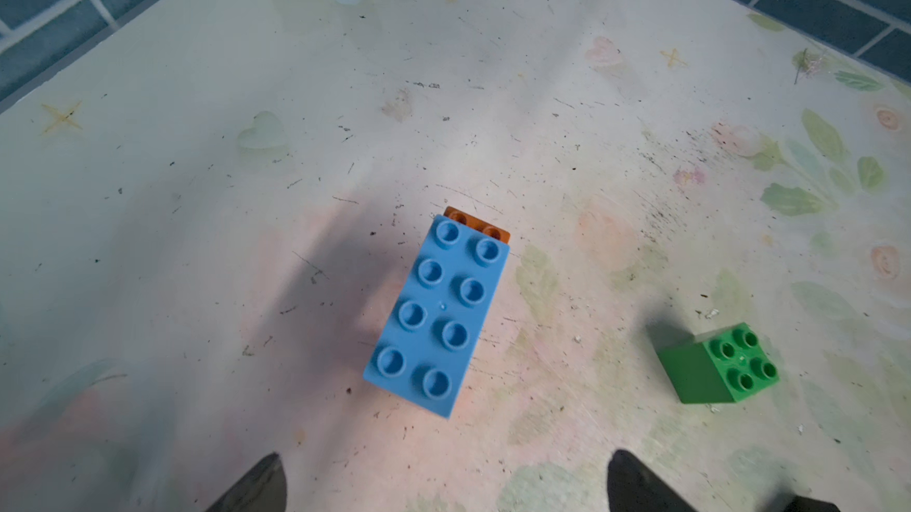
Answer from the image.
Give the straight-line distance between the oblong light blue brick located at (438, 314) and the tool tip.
The gap is 0.041 m.
